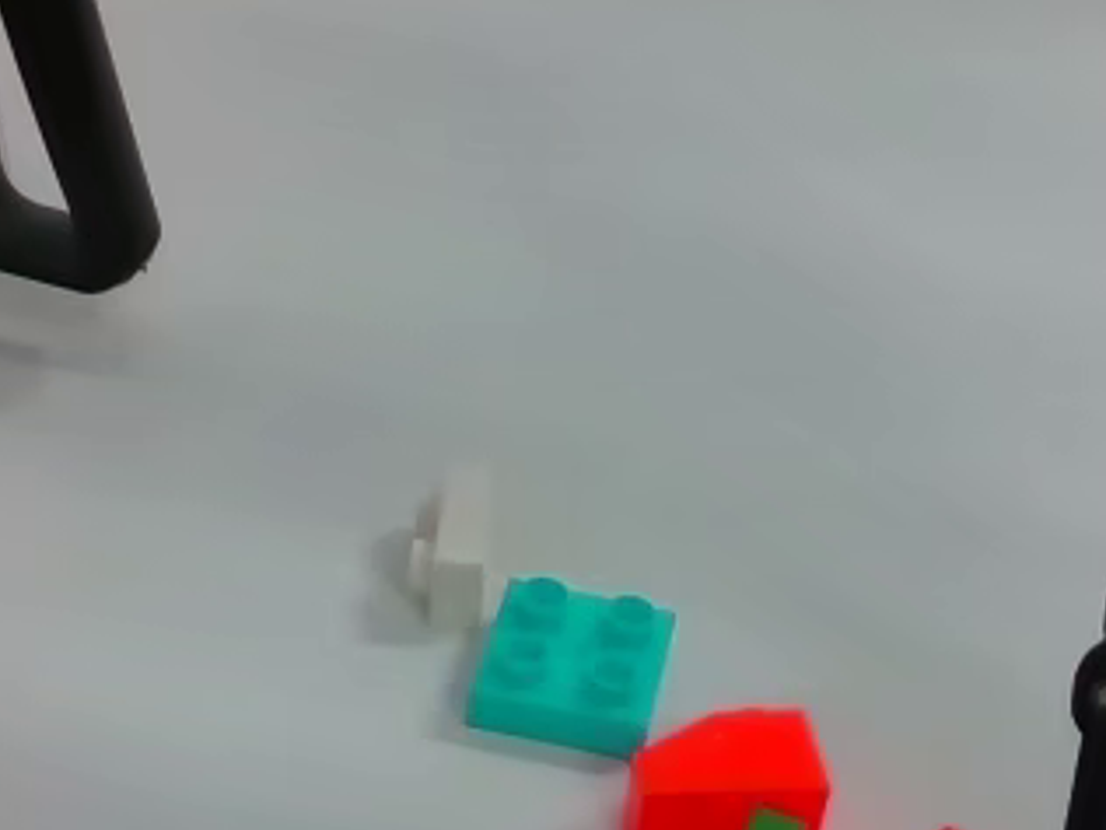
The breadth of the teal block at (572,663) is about 3.0 cm.
